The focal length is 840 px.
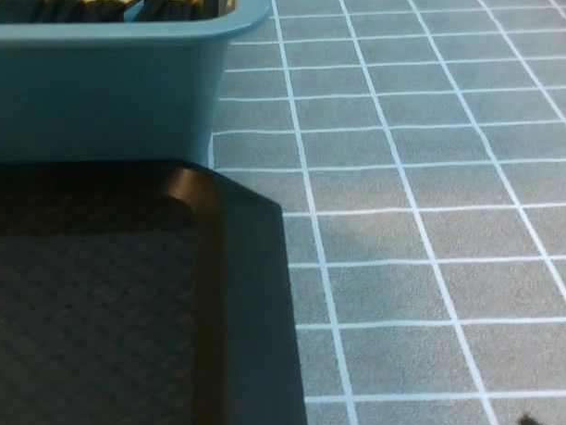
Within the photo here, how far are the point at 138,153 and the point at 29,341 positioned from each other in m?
0.123

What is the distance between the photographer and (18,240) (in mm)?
351

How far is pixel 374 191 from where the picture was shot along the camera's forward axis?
382 mm

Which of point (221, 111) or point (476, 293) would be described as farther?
point (221, 111)

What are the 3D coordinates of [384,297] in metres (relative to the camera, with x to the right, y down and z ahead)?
(0.039, 0.033, 0.323)

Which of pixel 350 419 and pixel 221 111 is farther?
pixel 221 111

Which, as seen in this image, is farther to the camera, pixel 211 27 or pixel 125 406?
pixel 211 27

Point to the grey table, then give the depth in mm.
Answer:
[499, 231], 357 mm

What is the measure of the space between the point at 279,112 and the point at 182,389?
195mm

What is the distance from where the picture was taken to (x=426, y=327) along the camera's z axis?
31.1 cm

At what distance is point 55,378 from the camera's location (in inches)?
11.31

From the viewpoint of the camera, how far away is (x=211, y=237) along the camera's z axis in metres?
0.342

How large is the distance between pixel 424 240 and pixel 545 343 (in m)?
0.070

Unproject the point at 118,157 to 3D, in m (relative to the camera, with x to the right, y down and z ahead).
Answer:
(-0.078, -0.026, 0.397)

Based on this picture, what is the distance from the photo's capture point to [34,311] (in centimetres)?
31.5

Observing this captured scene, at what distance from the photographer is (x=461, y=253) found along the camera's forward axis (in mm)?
345

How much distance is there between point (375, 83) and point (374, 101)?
0.063ft

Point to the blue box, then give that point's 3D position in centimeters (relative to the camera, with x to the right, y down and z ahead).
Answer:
(18, 96), at (-11.7, -5.1, 36.8)

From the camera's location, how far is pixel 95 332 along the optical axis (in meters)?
0.306
